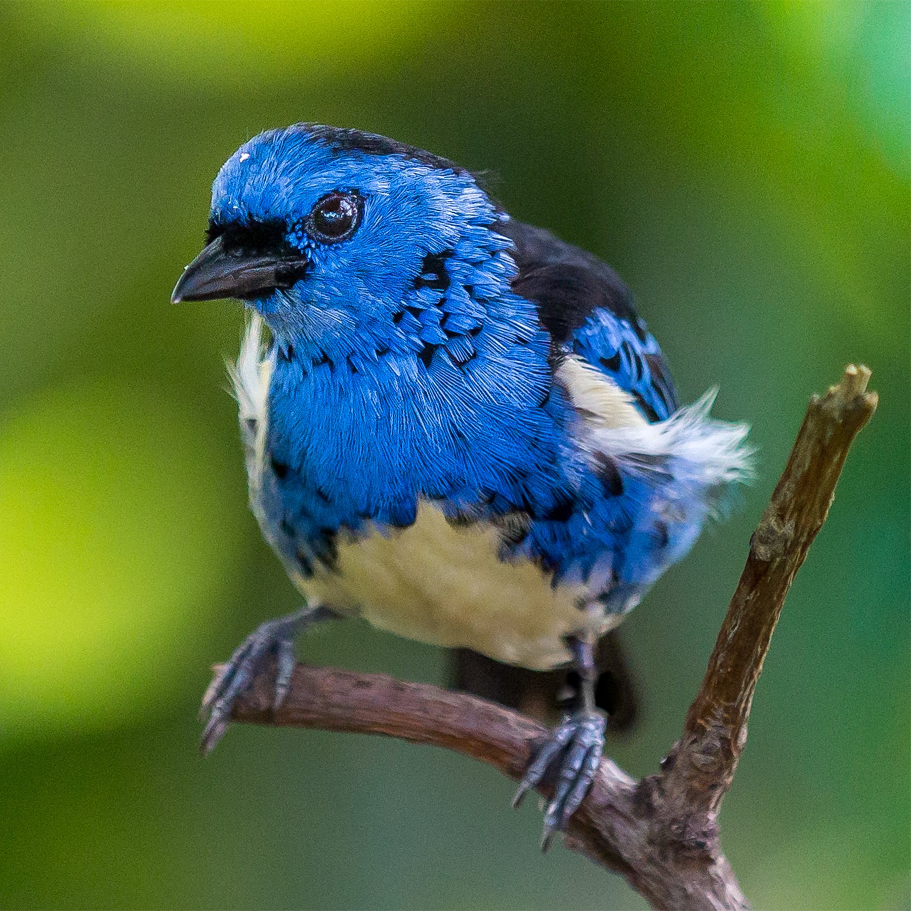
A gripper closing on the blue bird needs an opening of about 7 cm.
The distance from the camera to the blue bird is 19 cm.
